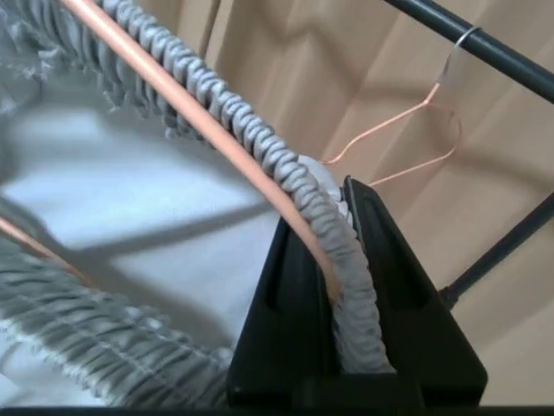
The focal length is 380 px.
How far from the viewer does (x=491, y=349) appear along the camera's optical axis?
82.8cm

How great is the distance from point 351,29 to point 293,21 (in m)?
0.102

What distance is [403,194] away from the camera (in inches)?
28.02

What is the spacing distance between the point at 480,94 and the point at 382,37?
17.5 centimetres

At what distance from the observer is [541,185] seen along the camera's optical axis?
57.9cm

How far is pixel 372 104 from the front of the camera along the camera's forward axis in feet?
2.113

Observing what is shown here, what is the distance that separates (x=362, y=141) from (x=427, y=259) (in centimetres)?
28.6

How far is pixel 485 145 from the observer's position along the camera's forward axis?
0.592 metres

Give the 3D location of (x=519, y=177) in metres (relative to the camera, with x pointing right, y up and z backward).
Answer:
(0.399, 0.050, -0.589)

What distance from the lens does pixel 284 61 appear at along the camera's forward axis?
0.679 metres

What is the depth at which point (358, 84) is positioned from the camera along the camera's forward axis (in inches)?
25.05

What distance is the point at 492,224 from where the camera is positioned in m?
0.657

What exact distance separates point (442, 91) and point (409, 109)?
5.9cm

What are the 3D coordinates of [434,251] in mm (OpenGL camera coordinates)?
(320, -88, -744)

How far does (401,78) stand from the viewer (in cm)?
59.6

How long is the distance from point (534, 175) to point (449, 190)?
0.136m

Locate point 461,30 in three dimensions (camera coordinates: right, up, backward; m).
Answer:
(0.169, 0.163, -0.334)

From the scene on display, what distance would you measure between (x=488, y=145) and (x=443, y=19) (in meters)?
0.324
